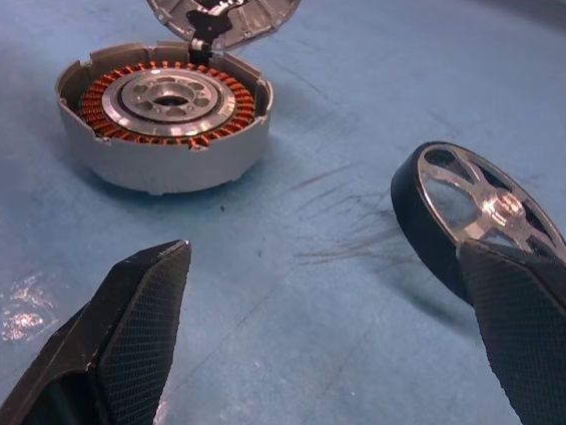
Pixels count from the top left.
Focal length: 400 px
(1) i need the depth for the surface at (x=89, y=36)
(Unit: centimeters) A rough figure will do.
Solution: Maybe 28 cm.
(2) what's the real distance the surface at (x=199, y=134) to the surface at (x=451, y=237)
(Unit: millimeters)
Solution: Approximately 110 mm.
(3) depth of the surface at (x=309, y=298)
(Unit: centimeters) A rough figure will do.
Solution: Depth: 16 cm.
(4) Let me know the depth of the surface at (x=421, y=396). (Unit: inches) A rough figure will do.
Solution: The depth is 6 in.
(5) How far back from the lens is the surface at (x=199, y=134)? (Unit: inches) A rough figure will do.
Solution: Close to 7 in.
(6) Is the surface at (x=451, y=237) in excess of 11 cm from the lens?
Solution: yes
